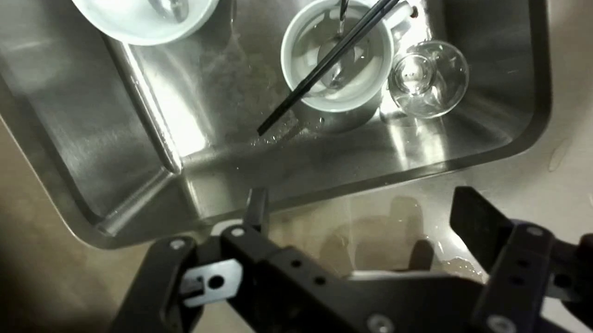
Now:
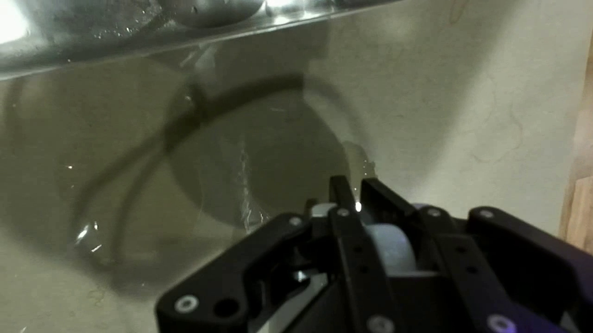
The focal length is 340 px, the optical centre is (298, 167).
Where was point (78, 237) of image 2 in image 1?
hidden
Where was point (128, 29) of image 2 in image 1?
[274, 137]
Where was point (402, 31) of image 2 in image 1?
[505, 180]
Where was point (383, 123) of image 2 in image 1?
hidden
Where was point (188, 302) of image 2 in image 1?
on the gripper
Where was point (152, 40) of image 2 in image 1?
[291, 144]
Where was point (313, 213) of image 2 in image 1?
on the gripper
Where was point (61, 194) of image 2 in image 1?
hidden
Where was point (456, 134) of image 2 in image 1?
hidden
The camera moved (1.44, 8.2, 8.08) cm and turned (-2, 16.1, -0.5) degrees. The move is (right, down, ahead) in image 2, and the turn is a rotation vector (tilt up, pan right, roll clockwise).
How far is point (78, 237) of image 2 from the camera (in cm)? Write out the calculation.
In image 1: hidden, so can't triangulate
Estimated depth ≈ 21.7 cm
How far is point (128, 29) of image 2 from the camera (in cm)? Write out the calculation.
In image 1: (274, 137)
Lens distortion: small
Corrected for the turn = (274, 137) rotated by (2, -16.1, 0.5) degrees = (173, 122)
Parallax in y = 122 - 29 = 93 px
Pixels from centre = 122 - 167 = -45 px
Depth = (focal length × move down - pixels from centre × move ahead) / parallax = (340 × 8.2 - (-45) × 8.08) / 93 = (2788 - (-363.6)) / 93 = 3151.6 / 93 = 33.9 cm
